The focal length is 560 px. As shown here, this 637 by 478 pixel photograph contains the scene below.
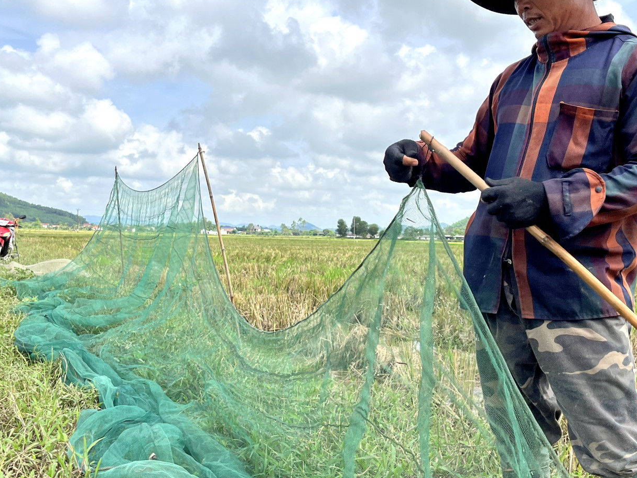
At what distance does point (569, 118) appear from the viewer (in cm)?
165

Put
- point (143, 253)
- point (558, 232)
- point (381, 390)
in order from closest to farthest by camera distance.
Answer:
point (558, 232)
point (381, 390)
point (143, 253)

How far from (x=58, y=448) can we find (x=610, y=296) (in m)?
2.31

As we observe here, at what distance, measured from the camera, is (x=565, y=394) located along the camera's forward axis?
1605 millimetres

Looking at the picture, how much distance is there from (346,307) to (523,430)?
2.69 ft

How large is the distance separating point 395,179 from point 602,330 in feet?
2.97

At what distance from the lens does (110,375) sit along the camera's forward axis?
3720mm

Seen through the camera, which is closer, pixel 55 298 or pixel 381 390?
pixel 381 390

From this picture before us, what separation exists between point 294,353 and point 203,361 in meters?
1.15

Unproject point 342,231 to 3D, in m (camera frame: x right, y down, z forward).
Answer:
(3.33, -0.98, 76.81)

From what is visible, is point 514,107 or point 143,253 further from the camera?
point 143,253

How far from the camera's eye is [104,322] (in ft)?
16.2

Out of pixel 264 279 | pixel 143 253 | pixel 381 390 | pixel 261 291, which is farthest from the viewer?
pixel 264 279

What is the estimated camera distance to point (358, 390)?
193cm

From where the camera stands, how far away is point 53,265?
34.8ft

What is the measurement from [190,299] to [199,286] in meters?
0.15

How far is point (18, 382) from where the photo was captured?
11.3 feet

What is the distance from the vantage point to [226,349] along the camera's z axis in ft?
10.8

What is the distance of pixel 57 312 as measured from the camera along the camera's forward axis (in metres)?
5.31

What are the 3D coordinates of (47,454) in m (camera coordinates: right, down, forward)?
(-1.16, 0.93, 2.50)

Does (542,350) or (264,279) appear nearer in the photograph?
(542,350)

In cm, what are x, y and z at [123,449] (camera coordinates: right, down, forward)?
(-85, 93, 254)

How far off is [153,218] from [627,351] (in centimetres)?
488
